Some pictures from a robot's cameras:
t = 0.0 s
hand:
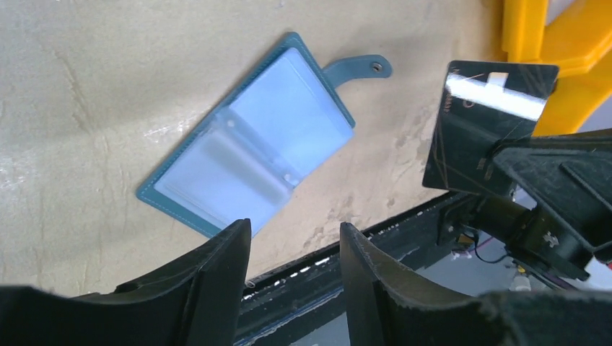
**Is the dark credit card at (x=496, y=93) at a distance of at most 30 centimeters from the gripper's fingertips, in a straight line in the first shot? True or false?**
True.

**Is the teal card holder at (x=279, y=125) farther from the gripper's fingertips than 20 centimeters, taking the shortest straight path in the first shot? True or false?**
False.

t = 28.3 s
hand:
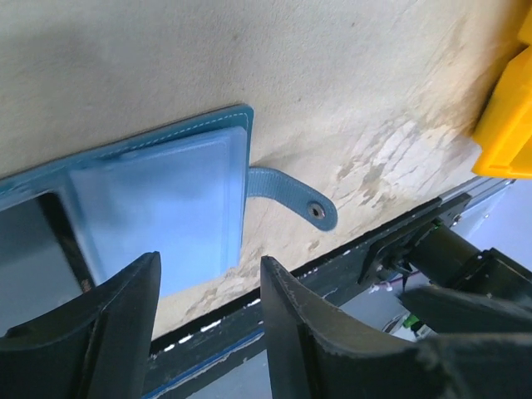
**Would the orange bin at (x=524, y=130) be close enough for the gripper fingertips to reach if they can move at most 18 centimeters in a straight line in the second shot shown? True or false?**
False.

